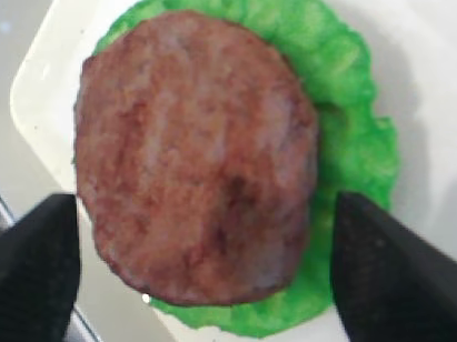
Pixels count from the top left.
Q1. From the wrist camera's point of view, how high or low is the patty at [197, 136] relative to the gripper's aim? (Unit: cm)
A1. Move 1.1cm up.

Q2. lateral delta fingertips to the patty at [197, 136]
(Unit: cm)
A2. Looks like 0.2cm to the left.

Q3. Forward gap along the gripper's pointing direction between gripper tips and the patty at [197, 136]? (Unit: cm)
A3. Something like 2.6cm.

